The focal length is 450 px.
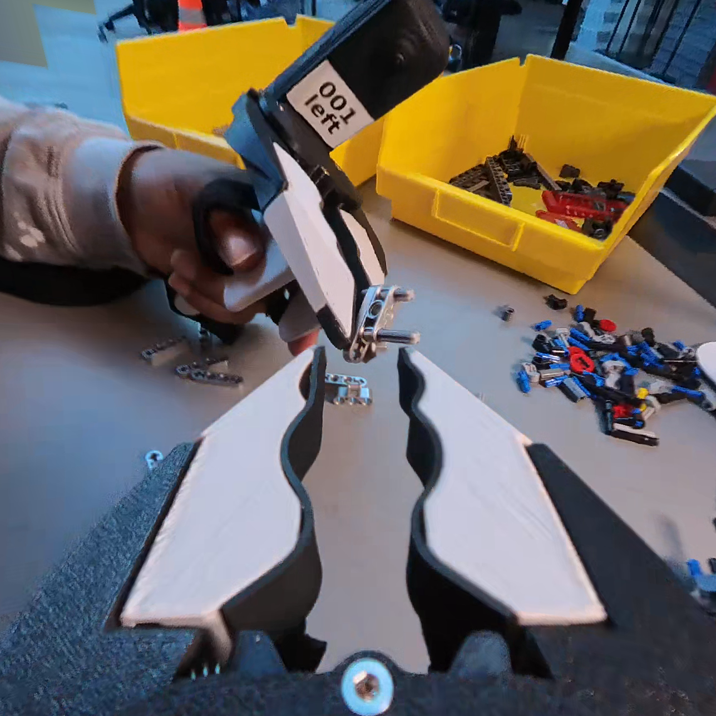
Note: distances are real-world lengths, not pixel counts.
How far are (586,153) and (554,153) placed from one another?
0.037 meters

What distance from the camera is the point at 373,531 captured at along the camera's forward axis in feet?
0.678

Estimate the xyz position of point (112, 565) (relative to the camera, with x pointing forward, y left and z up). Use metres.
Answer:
(0.068, 0.038, -0.033)

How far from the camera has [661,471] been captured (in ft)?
0.802

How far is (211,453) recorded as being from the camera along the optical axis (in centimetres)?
9.2

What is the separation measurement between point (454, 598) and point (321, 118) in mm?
257

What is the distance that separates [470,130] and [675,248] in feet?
0.795

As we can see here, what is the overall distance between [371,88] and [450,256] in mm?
185

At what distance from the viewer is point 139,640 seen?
0.057m

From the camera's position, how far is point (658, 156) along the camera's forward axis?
0.511 meters

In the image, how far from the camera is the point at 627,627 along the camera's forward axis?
0.058 metres

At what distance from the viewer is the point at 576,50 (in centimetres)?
507.1

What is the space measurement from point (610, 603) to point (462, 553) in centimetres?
2.2

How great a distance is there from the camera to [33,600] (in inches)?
6.86

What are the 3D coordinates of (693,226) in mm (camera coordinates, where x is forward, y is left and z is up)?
(492, -363, 138)

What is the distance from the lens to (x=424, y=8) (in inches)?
8.59

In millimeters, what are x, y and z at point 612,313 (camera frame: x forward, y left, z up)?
(358, -204, 33)

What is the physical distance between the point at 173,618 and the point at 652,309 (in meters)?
0.413
